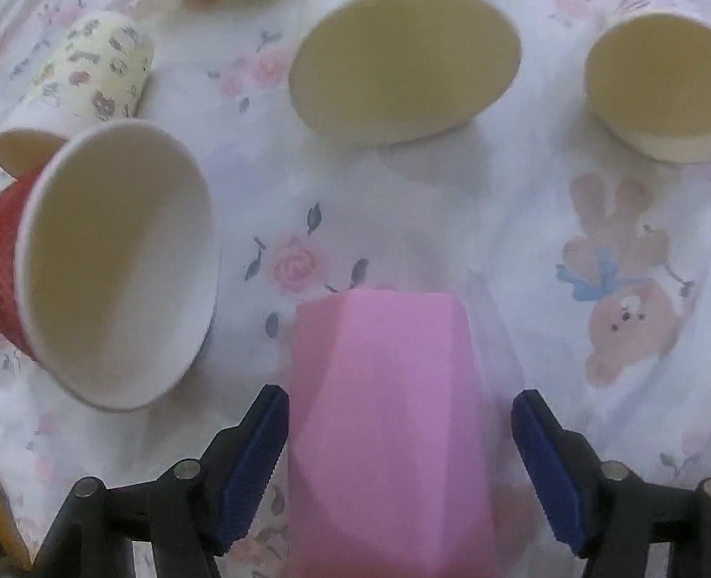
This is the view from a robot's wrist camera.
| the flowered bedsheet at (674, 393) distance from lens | 104 millimeters |
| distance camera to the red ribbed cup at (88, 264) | 98 millimeters |
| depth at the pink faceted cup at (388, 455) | 86 millimeters |
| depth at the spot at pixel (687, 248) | 110 millimeters |
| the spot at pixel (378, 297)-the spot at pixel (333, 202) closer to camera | The spot at pixel (378, 297) |
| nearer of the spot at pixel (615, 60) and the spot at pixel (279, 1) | The spot at pixel (615, 60) |
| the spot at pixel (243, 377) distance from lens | 139 millimeters |
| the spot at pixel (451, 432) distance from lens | 87 millimeters |
